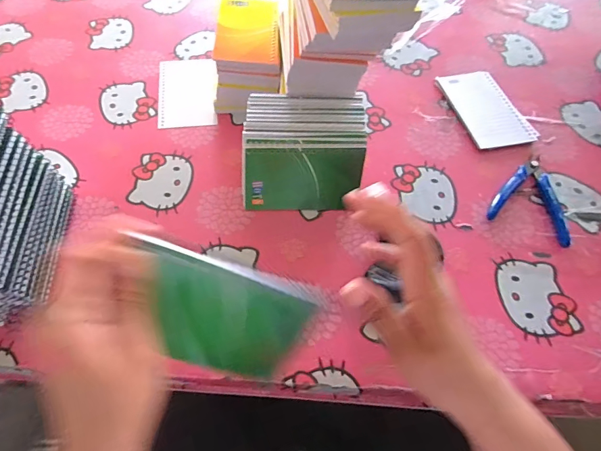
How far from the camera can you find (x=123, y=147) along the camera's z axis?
47.7cm

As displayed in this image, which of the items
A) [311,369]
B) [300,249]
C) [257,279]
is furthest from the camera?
[300,249]

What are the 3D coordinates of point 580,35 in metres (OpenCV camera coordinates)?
(0.437, -0.307, 0.675)

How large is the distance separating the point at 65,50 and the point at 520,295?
2.223ft

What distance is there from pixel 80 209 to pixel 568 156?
1.987 feet

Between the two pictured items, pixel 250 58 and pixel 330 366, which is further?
pixel 250 58

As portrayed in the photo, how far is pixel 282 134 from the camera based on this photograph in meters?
0.428

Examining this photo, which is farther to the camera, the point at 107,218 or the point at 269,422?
the point at 269,422

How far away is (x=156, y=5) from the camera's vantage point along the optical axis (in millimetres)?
613

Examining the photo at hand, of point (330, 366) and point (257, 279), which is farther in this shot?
point (330, 366)

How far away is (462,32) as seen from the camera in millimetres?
649

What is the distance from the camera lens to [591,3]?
727 mm

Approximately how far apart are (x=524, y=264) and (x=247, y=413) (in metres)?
0.383

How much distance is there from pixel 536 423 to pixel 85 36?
2.278 feet

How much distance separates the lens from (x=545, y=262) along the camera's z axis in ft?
1.571

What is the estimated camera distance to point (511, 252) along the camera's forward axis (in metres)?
0.480

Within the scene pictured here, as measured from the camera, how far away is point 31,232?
0.338 meters

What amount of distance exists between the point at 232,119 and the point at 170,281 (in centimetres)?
34.7

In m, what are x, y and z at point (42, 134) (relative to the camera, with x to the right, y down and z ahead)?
(-0.339, -0.119, 0.467)

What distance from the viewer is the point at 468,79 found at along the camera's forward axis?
23.24 inches

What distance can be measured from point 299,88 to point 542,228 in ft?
1.057

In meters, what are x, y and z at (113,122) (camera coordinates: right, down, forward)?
(-0.253, -0.138, 0.491)

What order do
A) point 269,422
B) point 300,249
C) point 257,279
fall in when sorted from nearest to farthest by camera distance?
point 257,279 → point 300,249 → point 269,422
